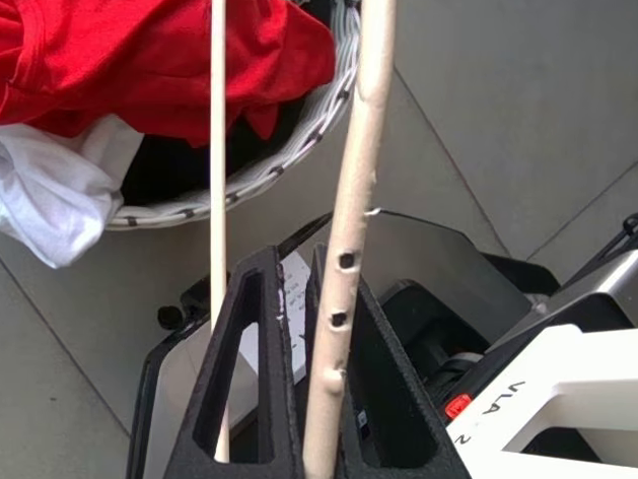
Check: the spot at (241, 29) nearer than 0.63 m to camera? yes
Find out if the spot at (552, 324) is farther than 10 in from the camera yes
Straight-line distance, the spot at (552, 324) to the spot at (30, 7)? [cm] about 41.6 cm
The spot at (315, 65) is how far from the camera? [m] about 0.539 m
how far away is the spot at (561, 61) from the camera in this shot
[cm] about 115.1 cm
